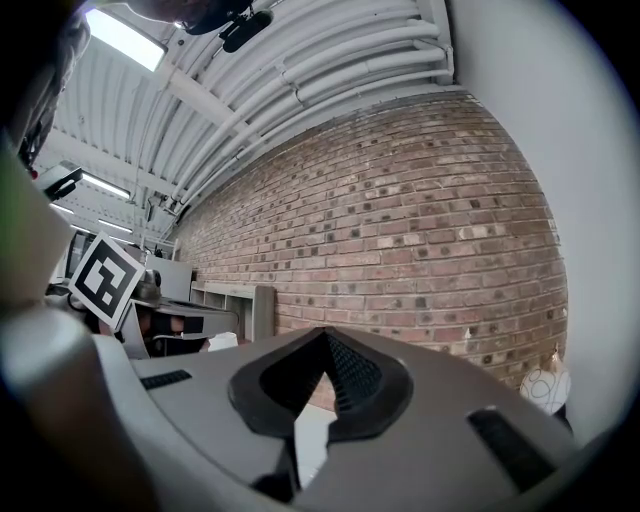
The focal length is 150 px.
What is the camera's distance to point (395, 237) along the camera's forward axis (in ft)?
1.845

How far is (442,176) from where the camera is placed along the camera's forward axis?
513 millimetres

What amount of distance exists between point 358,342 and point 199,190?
94.24 inches

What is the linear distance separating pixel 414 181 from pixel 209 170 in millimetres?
1891

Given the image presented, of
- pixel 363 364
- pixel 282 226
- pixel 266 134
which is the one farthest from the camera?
pixel 266 134

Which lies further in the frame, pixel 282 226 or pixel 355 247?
pixel 282 226

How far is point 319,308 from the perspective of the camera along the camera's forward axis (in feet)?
2.112

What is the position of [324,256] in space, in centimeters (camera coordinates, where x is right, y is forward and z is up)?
(0.3, 69.0, -0.8)

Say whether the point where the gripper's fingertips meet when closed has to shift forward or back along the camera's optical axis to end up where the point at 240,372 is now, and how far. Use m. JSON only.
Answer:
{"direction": "back", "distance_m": 0.057}

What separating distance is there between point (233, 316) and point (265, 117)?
1337 mm

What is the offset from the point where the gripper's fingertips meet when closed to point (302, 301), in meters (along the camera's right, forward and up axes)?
(-0.093, 0.586, -0.168)

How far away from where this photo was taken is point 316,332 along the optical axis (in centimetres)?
9.8

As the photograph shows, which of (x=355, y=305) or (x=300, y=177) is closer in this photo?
(x=355, y=305)

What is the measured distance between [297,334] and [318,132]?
128.7cm

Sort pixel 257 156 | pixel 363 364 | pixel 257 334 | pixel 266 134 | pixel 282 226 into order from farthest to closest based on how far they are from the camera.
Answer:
pixel 257 156, pixel 266 134, pixel 282 226, pixel 257 334, pixel 363 364

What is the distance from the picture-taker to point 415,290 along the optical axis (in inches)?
19.24

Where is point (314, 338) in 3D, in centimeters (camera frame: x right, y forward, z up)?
(-0.6, 9.1, -5.4)

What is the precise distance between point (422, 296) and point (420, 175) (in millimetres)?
510

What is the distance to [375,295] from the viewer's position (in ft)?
1.813

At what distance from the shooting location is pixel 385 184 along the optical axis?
0.628 metres

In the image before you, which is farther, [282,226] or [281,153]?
[281,153]

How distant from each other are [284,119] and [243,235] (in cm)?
97.3

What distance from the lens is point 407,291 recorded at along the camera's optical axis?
50.1 centimetres

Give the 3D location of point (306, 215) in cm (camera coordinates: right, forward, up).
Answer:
(-9.3, 79.8, 21.1)

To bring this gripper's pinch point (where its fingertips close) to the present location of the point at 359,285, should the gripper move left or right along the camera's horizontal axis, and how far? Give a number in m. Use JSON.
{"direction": "right", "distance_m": 0.149}

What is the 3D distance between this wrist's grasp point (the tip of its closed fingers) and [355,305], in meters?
0.511

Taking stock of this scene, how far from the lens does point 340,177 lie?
75.2cm
